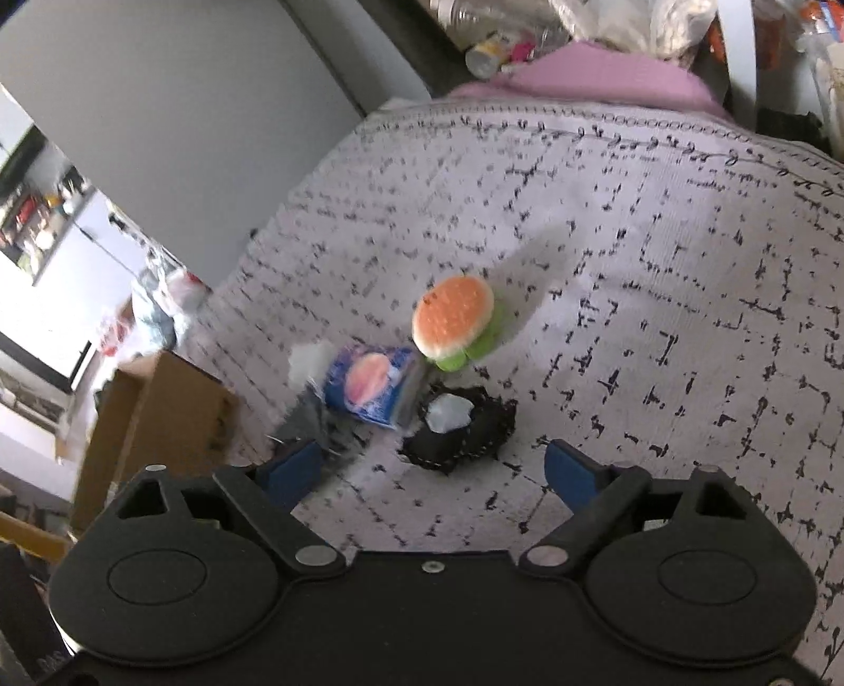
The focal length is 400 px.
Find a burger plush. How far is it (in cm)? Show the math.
Position in the image: (453, 316)
Opposite edges: (421, 351), (490, 288)
Size in pixels = √((490 − 421)² + (351 − 288)²) = 93 px
Real size ≈ 5.6 cm
Depth = focal length × real size / size in pixels = 400 × 5.6 / 93 = 24.1 cm
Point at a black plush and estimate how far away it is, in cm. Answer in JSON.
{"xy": [459, 432], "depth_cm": 19.8}
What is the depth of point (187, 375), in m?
0.283
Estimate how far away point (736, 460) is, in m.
0.137
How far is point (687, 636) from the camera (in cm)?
3.3
